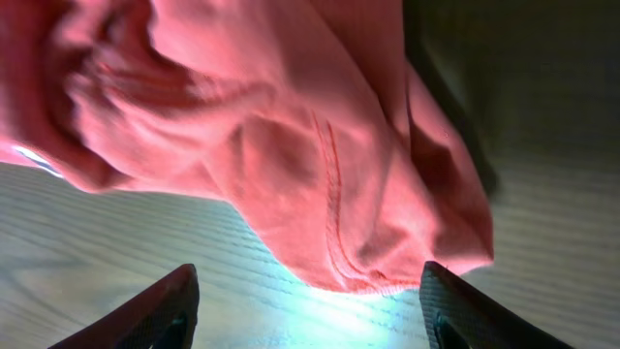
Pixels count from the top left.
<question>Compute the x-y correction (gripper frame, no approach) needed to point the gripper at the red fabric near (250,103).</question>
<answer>You'd move 1.8 centimetres left and 5.0 centimetres up.</answer>
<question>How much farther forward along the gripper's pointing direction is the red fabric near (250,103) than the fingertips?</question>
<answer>The red fabric near (250,103) is 2.9 centimetres ahead.</answer>
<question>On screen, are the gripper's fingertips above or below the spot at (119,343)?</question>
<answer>The gripper's fingertips appear above the spot at (119,343) in the photo.</answer>
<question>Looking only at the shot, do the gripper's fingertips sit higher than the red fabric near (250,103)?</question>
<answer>No.</answer>
